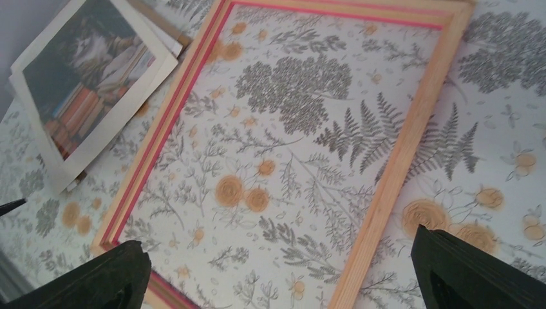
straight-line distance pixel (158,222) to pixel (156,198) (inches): 1.3
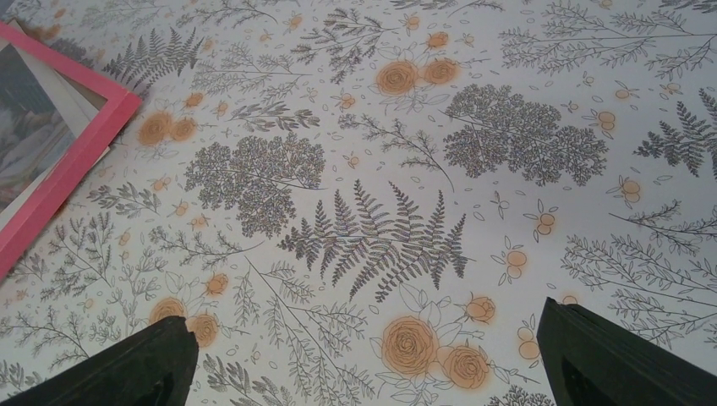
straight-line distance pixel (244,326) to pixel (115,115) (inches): 11.5
